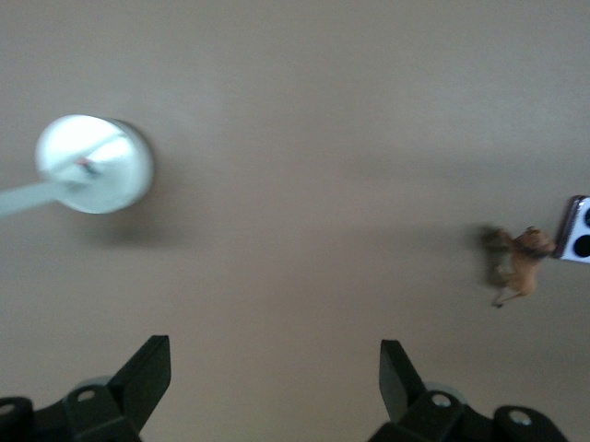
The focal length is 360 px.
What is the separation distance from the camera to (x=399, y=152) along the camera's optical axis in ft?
1.485

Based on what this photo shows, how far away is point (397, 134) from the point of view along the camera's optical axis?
447 millimetres

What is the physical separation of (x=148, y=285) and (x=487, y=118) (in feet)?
1.640

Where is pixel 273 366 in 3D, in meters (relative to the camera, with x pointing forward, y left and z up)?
(0.528, 0.036, -0.210)

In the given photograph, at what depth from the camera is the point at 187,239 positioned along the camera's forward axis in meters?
0.484

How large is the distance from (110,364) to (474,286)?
1.784 ft

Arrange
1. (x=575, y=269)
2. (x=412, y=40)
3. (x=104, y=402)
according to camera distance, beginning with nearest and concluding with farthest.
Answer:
(x=104, y=402)
(x=412, y=40)
(x=575, y=269)

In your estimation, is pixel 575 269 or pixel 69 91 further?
pixel 575 269

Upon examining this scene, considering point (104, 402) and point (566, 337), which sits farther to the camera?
point (566, 337)

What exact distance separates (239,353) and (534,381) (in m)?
0.440

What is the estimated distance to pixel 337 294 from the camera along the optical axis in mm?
499

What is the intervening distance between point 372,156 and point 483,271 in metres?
0.223

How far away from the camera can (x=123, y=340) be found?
20.60 inches

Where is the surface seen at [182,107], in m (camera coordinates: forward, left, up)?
(0.444, 0.145, 0.147)

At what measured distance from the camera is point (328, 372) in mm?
528

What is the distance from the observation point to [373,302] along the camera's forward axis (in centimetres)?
50.1

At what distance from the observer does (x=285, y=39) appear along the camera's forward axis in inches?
16.68

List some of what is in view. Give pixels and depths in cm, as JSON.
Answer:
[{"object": "lion", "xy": [522, 266], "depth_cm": 43.9}]
